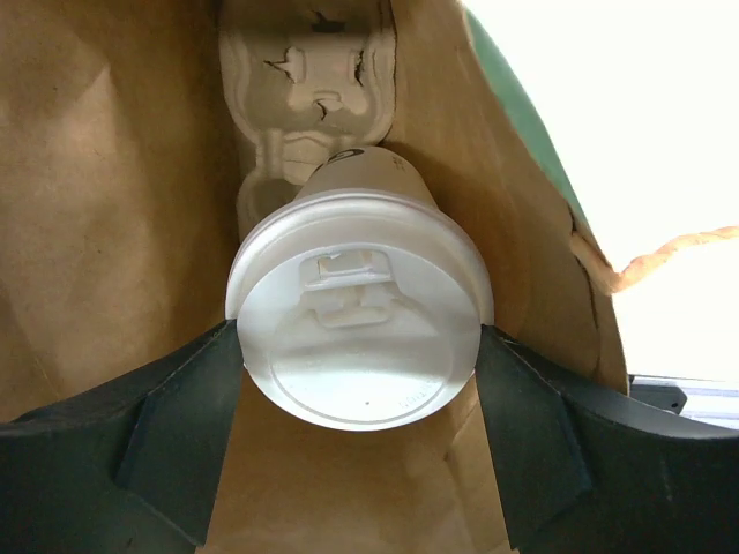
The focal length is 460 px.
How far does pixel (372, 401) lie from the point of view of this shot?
Its depth is about 6 inches.

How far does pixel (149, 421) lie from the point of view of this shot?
Its depth is about 3 inches.

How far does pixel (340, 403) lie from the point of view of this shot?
Its depth is about 6 inches.

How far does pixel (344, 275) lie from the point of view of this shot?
Its depth is about 5 inches.

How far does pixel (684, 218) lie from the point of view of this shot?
Its depth is about 14 inches.

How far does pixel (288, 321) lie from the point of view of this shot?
Its depth is about 5 inches.

